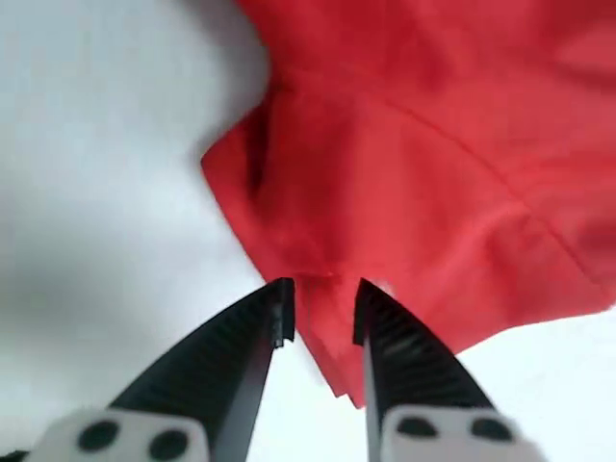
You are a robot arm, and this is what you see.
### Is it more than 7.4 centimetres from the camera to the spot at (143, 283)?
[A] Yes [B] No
A

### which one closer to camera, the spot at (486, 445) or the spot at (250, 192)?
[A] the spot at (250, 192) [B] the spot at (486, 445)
B

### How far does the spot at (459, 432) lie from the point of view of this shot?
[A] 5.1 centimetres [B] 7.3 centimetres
B

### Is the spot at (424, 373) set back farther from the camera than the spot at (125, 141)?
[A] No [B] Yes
A

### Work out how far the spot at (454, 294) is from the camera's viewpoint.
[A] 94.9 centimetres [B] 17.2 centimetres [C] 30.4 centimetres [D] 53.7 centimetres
B

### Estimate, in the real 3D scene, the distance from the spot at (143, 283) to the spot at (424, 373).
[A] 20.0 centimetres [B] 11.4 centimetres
B

